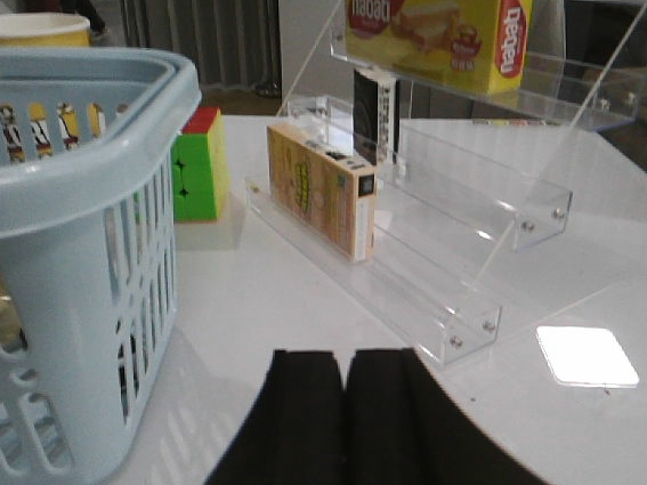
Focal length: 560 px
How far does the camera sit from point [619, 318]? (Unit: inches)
It's roughly 17 inches from the lens.
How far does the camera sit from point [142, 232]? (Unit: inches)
It's roughly 12 inches from the lens.
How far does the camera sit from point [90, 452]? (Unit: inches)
It's roughly 11 inches from the lens.
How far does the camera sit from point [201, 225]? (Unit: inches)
It's roughly 22 inches from the lens.
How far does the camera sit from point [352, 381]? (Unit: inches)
It's roughly 4 inches from the lens.
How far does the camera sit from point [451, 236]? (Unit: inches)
It's roughly 22 inches from the lens.
